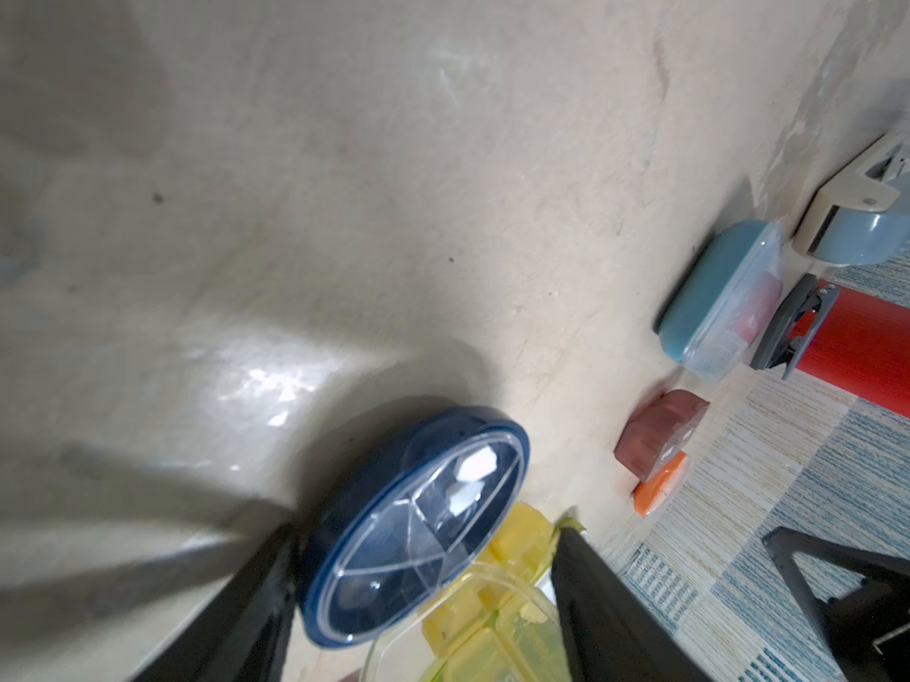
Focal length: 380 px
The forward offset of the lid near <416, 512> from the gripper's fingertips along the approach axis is 0.7 cm.
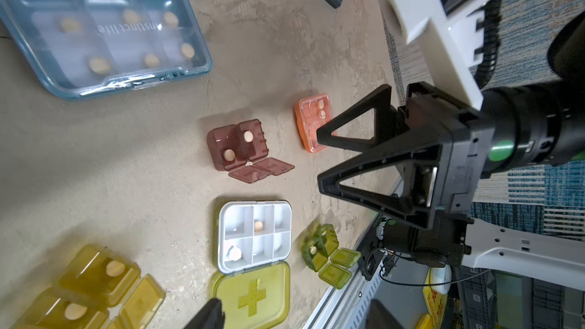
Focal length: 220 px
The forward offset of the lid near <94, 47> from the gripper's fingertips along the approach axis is 11.7 cm.
